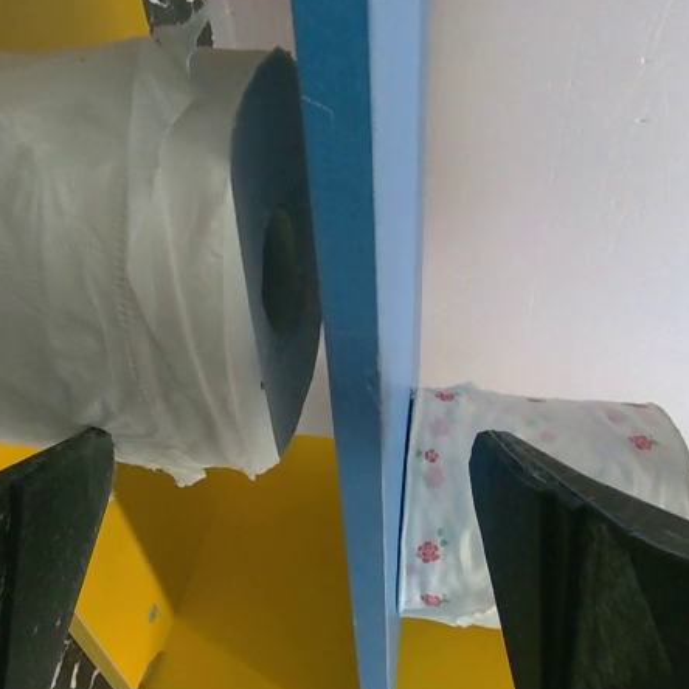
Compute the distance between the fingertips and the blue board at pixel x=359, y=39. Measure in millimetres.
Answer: Approximately 90mm
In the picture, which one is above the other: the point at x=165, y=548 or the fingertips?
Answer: The fingertips
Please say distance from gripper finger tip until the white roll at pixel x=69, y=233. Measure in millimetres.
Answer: Approximately 68mm
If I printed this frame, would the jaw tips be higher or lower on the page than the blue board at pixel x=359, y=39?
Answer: Lower
